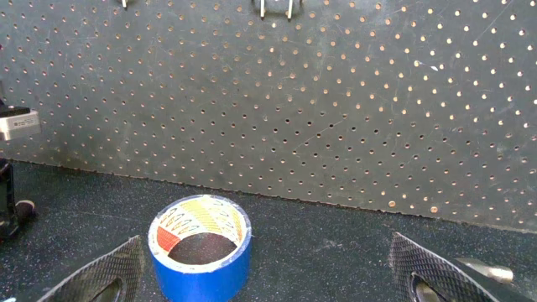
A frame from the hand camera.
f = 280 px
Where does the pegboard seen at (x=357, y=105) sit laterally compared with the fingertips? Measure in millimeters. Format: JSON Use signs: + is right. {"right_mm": 95}
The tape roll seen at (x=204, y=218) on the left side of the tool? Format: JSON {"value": true}
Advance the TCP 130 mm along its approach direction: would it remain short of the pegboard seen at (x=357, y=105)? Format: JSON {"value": true}
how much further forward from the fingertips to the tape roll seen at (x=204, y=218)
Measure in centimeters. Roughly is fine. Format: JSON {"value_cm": 15}
